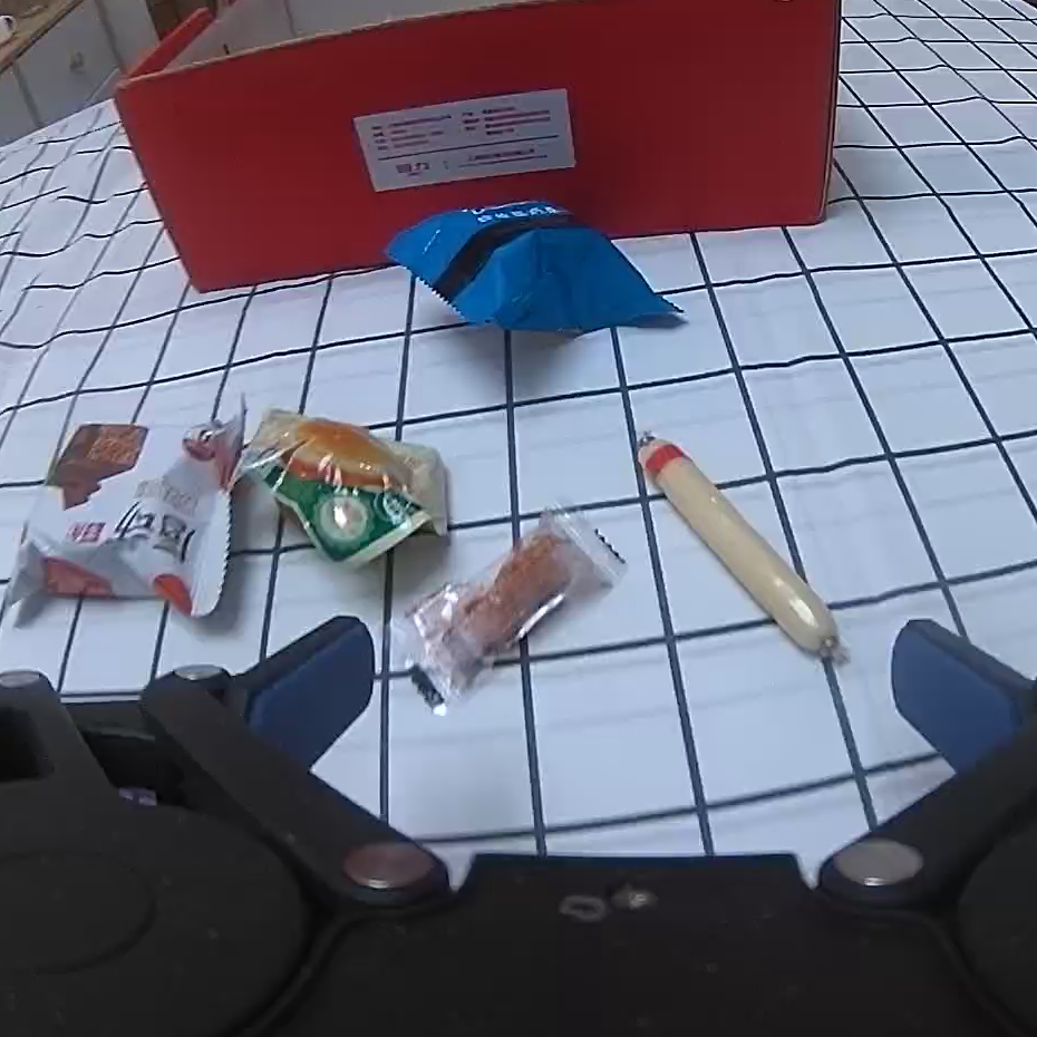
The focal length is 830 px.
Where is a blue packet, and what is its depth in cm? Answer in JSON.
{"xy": [521, 268], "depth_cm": 24.5}
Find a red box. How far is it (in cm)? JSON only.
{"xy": [682, 27], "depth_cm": 25.4}
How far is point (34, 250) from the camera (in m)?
0.38
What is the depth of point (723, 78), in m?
0.27
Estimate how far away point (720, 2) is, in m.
0.25
